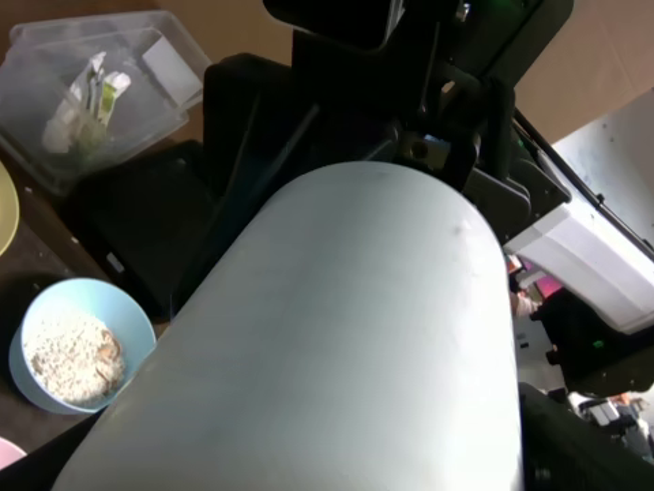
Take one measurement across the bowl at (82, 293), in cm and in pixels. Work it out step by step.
Physical size ≈ 11.5 cm
Edges: (34, 402), (119, 289)
Size in the image = sqrt((119 - 34)^2 + (402 - 289)^2) = 141 px
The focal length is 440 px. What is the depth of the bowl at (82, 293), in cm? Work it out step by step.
Depth = focal length * physical size / size in the image = 440 * 11.5 / 141 = 35.9 cm
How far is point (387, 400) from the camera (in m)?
0.063
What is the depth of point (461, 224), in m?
0.099
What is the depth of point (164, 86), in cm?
69.6
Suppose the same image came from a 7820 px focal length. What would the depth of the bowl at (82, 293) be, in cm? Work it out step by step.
Depth = focal length * physical size / size in the image = 7820 * 11.5 / 141 = 637.8 cm
